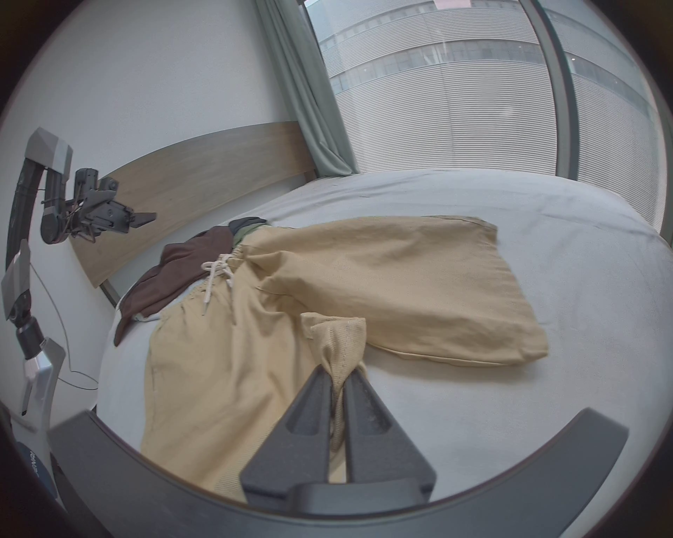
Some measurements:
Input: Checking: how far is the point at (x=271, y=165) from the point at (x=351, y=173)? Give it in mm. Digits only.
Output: 520
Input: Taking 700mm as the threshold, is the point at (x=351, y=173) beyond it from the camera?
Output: Yes.
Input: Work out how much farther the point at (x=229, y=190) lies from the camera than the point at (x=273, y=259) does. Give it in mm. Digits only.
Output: 599
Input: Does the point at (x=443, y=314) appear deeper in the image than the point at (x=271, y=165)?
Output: No.
